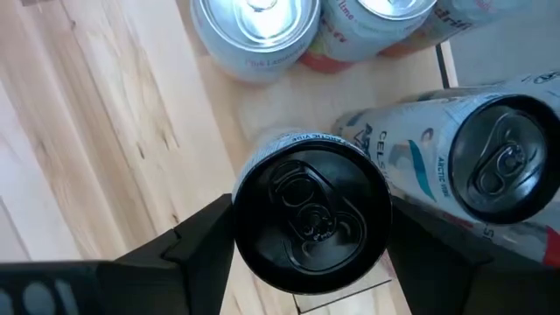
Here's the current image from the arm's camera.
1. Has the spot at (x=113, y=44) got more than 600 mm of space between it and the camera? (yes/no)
no
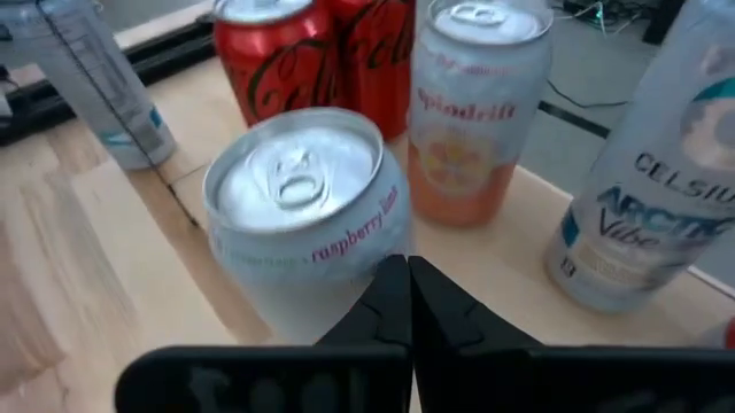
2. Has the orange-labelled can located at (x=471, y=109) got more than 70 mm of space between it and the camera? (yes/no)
yes
